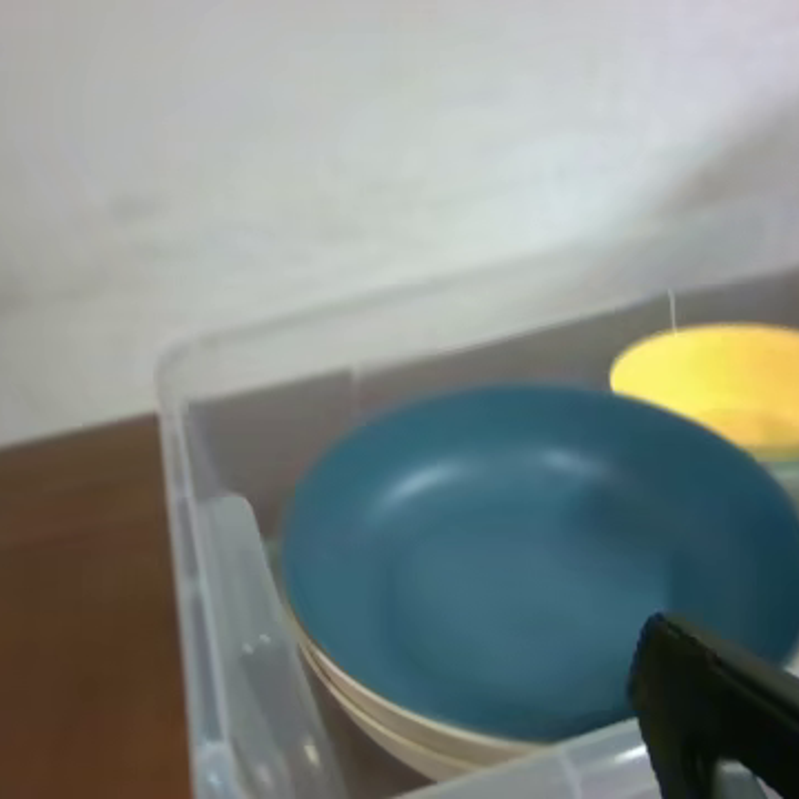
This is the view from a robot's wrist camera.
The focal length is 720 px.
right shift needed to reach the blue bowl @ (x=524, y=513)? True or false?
True

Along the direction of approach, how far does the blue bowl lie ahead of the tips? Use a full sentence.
Measured along the approach axis, the fingertips are short of the blue bowl by 23.4 cm.

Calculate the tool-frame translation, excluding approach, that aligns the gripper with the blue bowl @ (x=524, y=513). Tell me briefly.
Move 11.5 cm to the right and 14.1 cm down.

